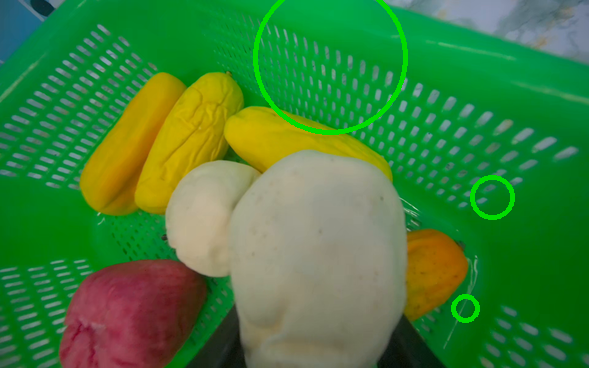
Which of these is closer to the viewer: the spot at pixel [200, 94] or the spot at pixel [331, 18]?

I'd say the spot at pixel [331, 18].

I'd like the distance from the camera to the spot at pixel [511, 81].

The depth is 7.6 centimetres.

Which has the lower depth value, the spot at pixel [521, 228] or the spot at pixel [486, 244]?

Should be the spot at pixel [521, 228].

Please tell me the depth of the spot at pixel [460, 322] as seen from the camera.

That's 13.0 centimetres.

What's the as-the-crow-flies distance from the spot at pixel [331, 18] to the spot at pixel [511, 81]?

Around 7.8 centimetres, point to point.

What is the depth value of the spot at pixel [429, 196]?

Approximately 14.5 centimetres.

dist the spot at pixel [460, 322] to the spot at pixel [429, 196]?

~7.6 centimetres

